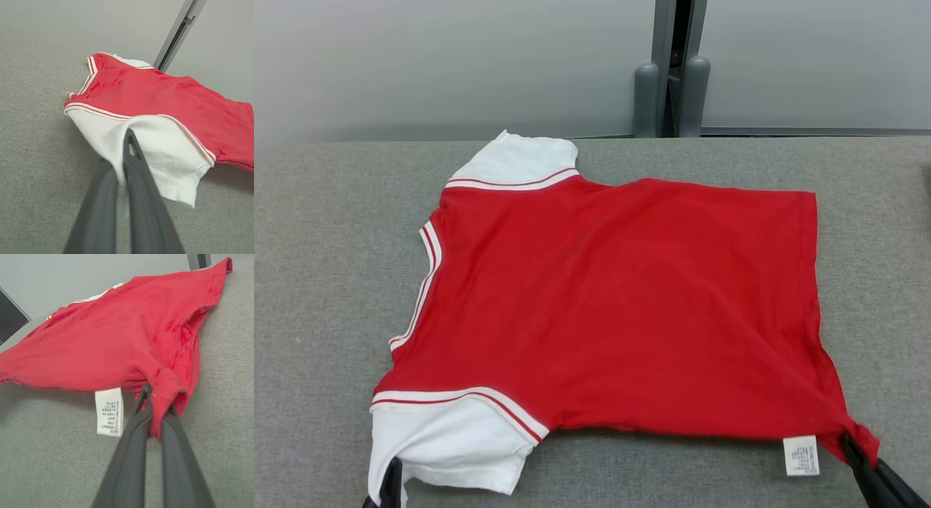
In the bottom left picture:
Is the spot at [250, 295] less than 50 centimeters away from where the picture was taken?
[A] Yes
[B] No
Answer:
A
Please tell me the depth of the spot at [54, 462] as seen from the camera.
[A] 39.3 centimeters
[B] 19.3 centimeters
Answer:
B
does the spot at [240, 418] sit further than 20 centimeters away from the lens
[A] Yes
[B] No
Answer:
B
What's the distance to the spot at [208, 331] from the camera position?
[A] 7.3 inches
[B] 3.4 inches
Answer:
A
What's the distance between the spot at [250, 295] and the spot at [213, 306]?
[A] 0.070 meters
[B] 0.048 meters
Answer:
B
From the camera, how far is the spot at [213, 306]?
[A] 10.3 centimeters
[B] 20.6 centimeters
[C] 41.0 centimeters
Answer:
B
